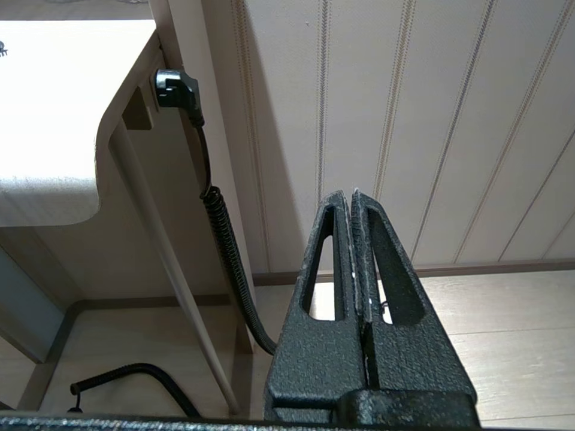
For point column 30, row 342 versus point column 233, row 39, the deeper object is point column 30, row 342.
Taking depth into account, point column 30, row 342 and point column 279, row 282 are 65.0 centimeters apart.
The distance from point column 165, row 80 to point column 0, row 373 is 107.5 centimeters.
Between point column 76, row 340 and point column 165, row 80, the one that lies farther from the camera is point column 76, row 340.
Behind point column 75, row 151, at a greater camera distance, sits point column 279, row 282, by 81.9 centimeters.
Point column 76, row 340 and point column 233, row 39 sit about 96.2 centimeters from each other.
